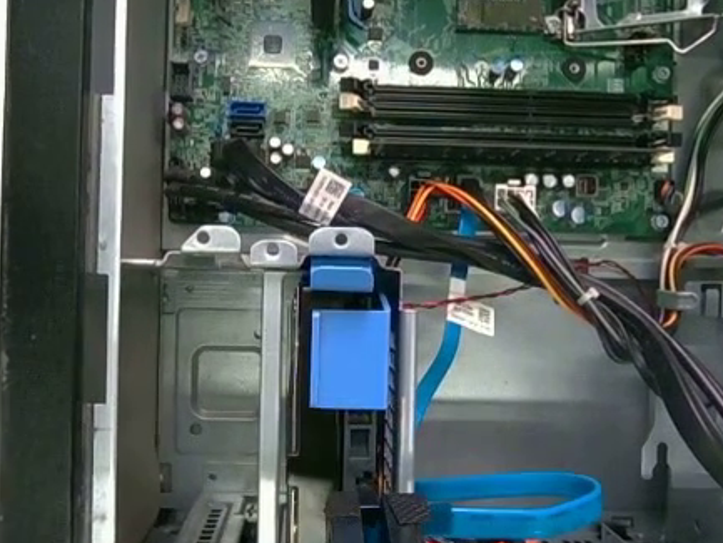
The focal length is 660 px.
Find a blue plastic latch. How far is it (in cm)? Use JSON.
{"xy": [351, 340], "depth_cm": 17.6}
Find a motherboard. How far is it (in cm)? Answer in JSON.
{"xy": [376, 14], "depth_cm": 32.1}
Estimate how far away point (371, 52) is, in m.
0.320
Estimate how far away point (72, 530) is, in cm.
15.8
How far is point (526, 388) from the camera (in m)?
0.339
